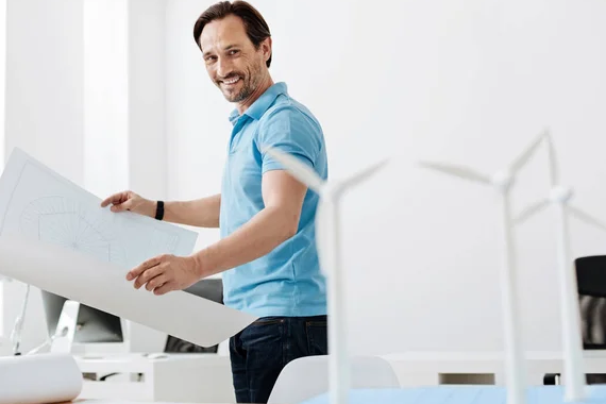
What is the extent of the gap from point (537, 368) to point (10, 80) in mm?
3036

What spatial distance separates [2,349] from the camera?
3915 mm

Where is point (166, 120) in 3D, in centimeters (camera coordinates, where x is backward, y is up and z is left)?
(-497, 52, 88)

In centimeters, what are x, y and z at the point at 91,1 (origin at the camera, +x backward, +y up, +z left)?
(-485, 125, 132)

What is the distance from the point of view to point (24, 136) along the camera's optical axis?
420 centimetres

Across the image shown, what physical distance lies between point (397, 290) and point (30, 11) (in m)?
2.53

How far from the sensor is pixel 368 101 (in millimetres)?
4316

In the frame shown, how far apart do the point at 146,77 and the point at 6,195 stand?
11.9 ft

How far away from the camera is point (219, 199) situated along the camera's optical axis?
2.08 m

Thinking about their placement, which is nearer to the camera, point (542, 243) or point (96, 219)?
point (96, 219)

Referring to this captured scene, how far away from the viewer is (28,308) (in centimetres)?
417

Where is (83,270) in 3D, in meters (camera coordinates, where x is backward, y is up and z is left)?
(-1.24, -0.11, 0.35)

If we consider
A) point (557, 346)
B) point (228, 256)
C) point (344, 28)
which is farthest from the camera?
point (344, 28)

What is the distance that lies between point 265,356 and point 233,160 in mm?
439

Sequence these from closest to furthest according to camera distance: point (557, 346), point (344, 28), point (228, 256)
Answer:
point (228, 256), point (557, 346), point (344, 28)

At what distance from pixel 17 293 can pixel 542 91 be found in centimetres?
290

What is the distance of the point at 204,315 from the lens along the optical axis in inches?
50.2

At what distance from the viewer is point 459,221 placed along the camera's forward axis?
3.98 metres

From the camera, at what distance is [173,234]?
65.2 inches

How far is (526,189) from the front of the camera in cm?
387

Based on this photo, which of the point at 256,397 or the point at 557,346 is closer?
the point at 256,397

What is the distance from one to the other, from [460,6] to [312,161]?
288 cm

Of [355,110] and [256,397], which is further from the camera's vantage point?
[355,110]
